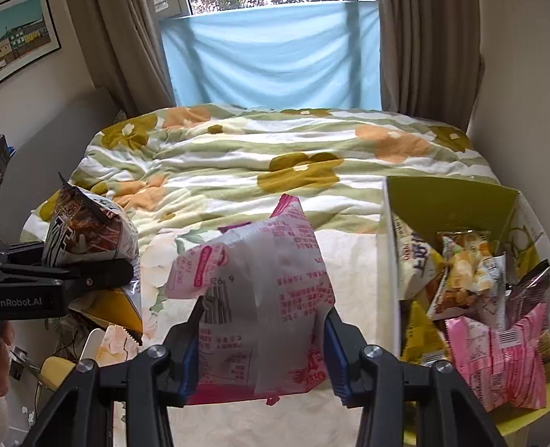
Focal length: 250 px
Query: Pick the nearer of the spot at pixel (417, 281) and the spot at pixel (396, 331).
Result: The spot at pixel (396, 331)
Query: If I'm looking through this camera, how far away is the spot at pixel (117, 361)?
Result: ~26.2 cm
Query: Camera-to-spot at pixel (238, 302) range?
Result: ~9.3 cm
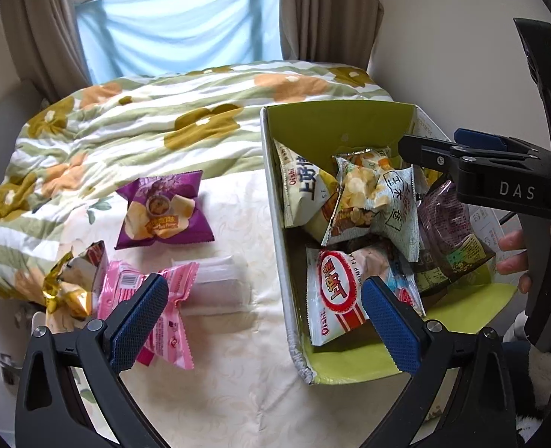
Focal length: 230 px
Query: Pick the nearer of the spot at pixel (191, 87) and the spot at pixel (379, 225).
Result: The spot at pixel (379, 225)
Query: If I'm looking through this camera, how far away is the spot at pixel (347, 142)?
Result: ~31.9 cm
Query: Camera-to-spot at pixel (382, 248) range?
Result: ~22.0 cm
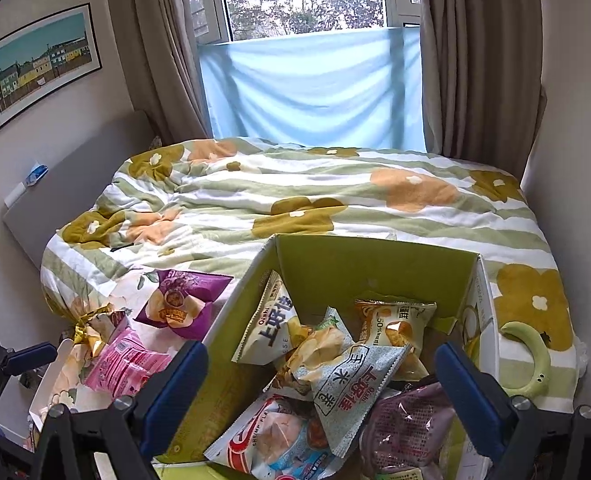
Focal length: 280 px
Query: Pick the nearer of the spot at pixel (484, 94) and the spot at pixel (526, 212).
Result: The spot at pixel (526, 212)
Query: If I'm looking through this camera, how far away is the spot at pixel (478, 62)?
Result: ~75.3 cm
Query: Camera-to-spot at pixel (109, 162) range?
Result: ~113.7 cm
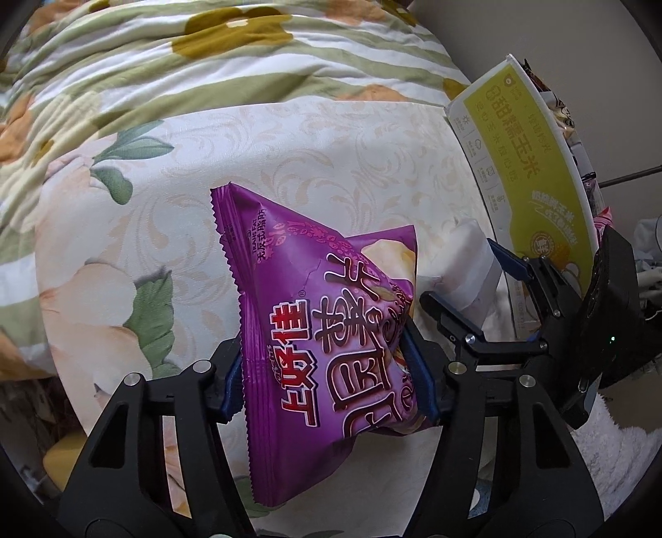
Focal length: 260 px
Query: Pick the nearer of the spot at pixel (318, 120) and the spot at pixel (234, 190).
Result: The spot at pixel (234, 190)
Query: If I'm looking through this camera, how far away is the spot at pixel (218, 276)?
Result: ~13.1 cm
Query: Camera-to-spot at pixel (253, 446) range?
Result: ~6.6 cm
